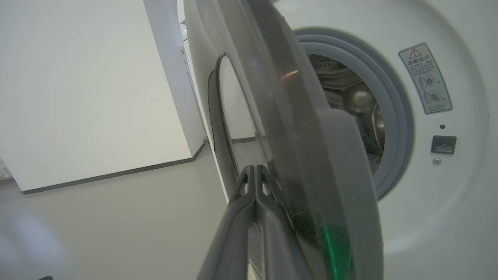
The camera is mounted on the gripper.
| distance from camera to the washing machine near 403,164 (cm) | 24.0 |
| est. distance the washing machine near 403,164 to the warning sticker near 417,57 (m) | 0.128 |
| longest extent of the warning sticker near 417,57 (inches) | 2.9 |
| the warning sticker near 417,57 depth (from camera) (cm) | 19.3 |
